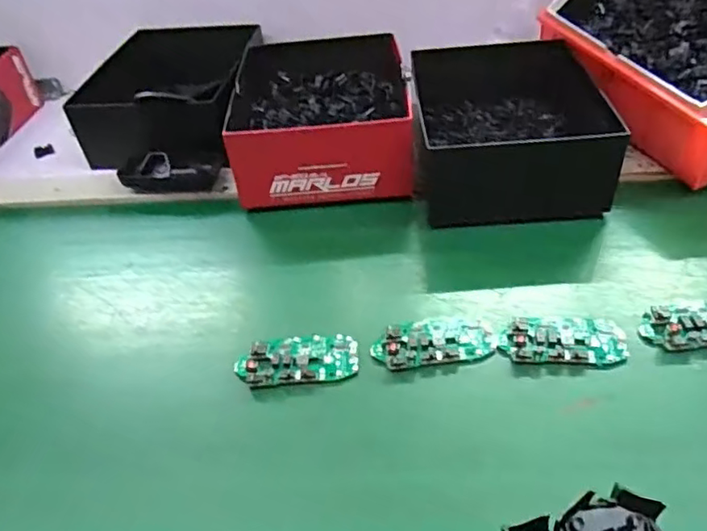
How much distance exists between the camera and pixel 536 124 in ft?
2.193

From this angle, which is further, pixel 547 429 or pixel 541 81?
pixel 541 81

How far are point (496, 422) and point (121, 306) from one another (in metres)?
0.350

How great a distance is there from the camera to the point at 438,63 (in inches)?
28.39

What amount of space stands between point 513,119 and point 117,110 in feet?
1.510

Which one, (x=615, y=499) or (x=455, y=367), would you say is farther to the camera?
(x=455, y=367)

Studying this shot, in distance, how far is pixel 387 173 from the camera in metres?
0.595

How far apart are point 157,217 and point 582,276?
1.493 feet

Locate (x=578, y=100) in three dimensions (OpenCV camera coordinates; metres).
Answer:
(0.270, -0.198, 0.692)

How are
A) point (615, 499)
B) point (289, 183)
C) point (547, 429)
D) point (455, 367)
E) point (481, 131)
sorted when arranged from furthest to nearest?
1. point (481, 131)
2. point (289, 183)
3. point (455, 367)
4. point (547, 429)
5. point (615, 499)

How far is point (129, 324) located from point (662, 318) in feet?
1.500

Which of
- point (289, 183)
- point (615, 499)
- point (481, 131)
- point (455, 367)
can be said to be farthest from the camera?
point (481, 131)

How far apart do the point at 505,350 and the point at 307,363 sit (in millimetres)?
159

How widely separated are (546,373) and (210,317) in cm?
29.2

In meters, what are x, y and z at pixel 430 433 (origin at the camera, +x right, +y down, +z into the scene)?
(0.056, 0.123, 0.423)

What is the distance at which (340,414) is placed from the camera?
17.41 inches

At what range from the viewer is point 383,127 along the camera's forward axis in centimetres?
56.5

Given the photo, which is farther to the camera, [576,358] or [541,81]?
[541,81]

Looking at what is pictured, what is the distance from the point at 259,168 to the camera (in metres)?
0.589

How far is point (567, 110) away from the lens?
696 mm

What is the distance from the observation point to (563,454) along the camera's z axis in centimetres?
39.7

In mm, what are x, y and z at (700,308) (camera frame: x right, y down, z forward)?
(286, 36, 473)

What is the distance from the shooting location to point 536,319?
1.565 feet
